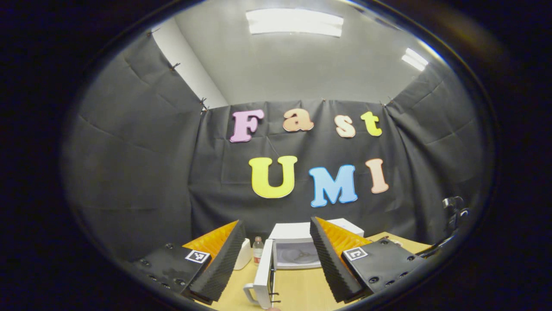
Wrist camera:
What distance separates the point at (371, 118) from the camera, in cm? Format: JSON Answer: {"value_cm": 109}
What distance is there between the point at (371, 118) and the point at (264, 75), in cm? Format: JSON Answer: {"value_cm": 202}
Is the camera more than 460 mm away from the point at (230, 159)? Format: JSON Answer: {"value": true}
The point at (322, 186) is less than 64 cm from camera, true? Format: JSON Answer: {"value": false}
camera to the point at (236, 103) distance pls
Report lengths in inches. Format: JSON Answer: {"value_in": 113}
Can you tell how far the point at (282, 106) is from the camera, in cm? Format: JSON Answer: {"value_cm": 120}
